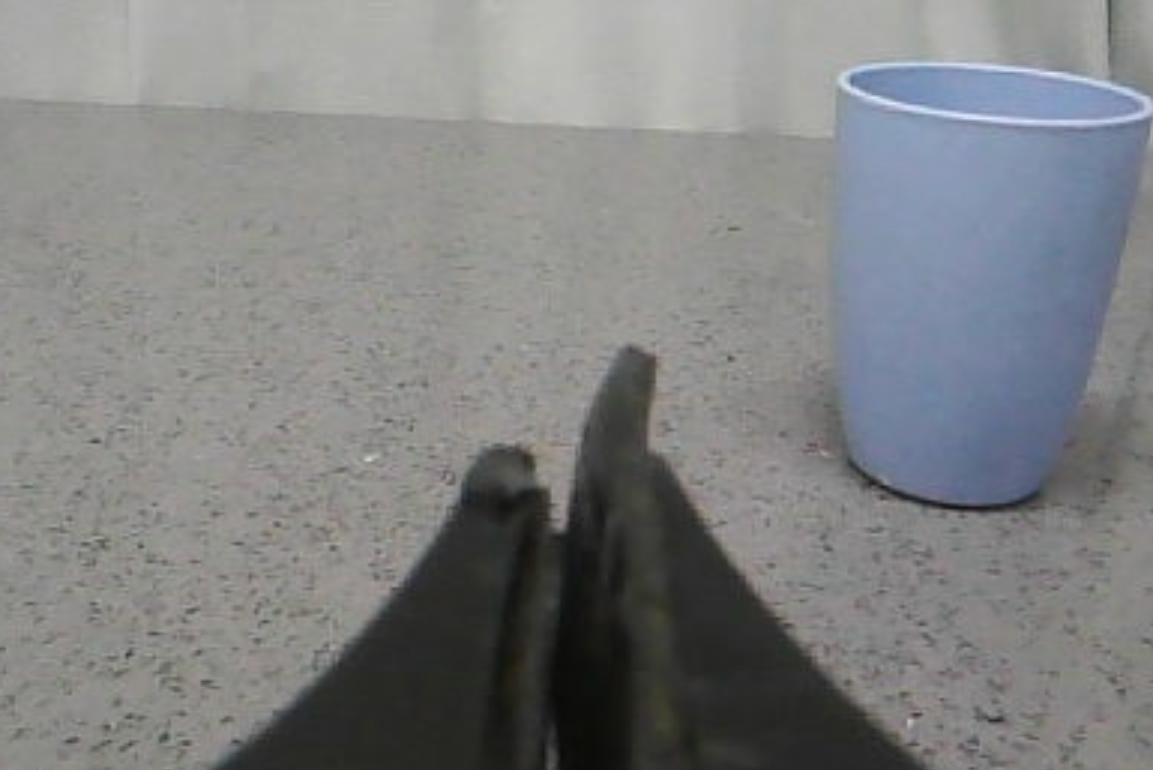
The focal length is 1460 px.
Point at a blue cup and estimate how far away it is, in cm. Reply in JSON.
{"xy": [980, 280], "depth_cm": 35.5}
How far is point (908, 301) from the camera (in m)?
0.366
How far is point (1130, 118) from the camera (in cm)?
34.8
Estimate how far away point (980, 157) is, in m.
0.344
